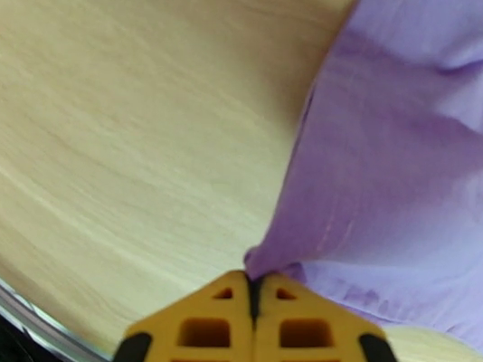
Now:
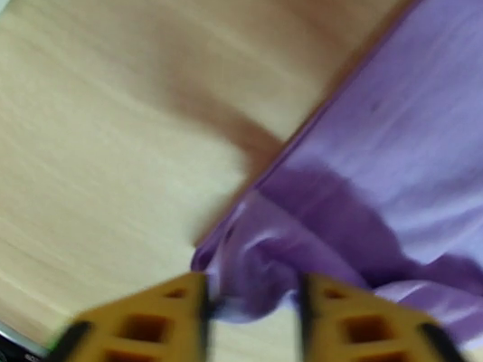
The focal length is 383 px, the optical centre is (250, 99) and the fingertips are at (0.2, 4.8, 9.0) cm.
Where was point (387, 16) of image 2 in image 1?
out of view
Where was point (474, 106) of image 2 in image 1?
out of view
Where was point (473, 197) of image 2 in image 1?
[466, 51]
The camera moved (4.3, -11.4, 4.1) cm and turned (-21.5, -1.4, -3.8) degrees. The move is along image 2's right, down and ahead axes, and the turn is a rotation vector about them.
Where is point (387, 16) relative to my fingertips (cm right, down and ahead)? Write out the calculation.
Match in image 1: out of view, so can't triangulate
Depth ≈ 9.9 cm
Right of the camera ≈ 3.8 cm
Down from the camera ≈ -2.3 cm
Offset = (right, down, depth) − fingertips = (3.8, -2.3, 9.9) − (0.2, 4.8, 9.0) = (3.6, -7.1, 0.9) cm
Between the fingers? no
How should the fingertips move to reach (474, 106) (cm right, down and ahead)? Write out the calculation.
Match in image 1: out of view, so can't triangulate
Depth ≈ 10.7 cm
Right of the camera ≈ 7.2 cm
Down from the camera ≈ 0.2 cm
Offset = (right, down, depth) − fingertips = (7.2, 0.2, 10.7) − (0.2, 4.8, 9.0) = (7.0, -4.6, 1.7) cm
Between the fingers? no
